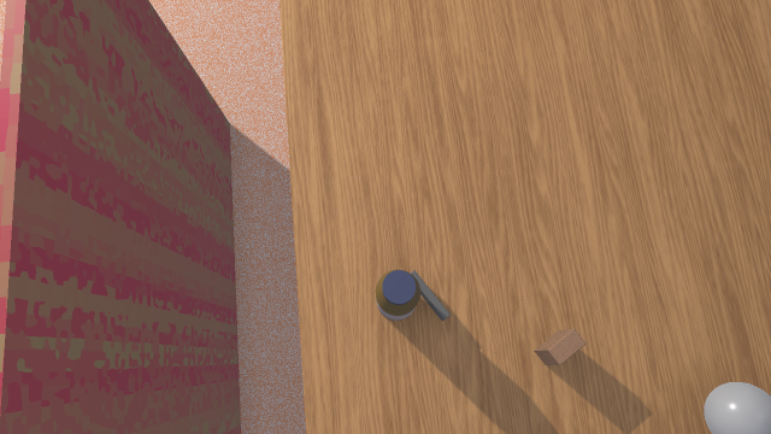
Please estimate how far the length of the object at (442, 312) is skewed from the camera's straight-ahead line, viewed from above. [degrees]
About 38 degrees
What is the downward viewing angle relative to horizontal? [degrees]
About 76 degrees
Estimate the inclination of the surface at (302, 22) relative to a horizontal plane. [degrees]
About 0 degrees
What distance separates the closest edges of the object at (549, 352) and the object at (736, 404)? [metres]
About 0.140 metres
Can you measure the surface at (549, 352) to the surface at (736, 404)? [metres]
About 0.183 metres
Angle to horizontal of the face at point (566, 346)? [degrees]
About 1 degree
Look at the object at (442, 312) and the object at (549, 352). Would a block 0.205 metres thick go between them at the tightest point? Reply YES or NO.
NO
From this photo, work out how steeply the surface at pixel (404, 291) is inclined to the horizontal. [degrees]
About 0 degrees
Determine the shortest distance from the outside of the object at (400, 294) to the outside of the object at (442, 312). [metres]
About 0.004 metres
